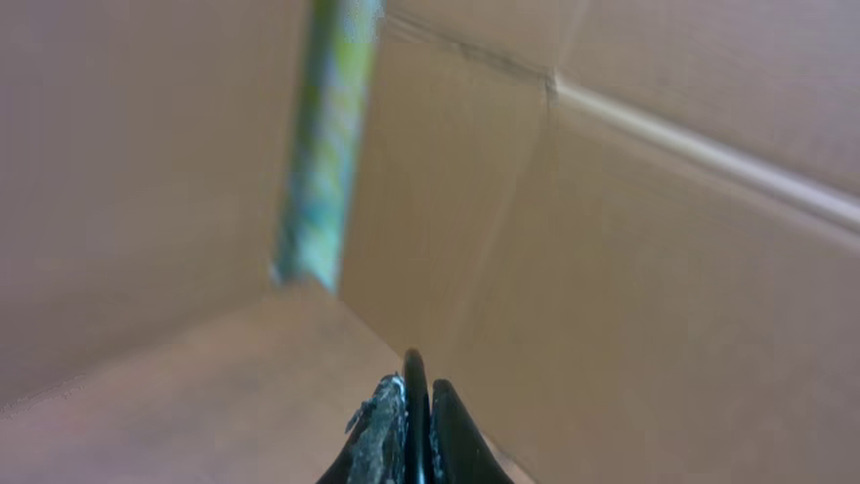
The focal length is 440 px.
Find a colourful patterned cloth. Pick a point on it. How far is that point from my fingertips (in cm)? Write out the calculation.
Where the fingertips would meet: at (425, 399), depth ~ 9.5 cm
Colourful patterned cloth: at (339, 62), depth ~ 49.3 cm
Forward = object depth - fingertip depth = 49.3 - 9.5 = 39.8 cm
Right of the fingertips ~ -9.8 cm
Down from the fingertips ~ -23.5 cm
Total distance = sqrt(forward**2 + right**2 + down**2) = sqrt(39.8**2 + (-9.8)**2 + (-23.5)**2) = 47.2 cm
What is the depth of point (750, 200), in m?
0.309
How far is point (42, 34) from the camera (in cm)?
30.4
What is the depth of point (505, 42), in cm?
38.2
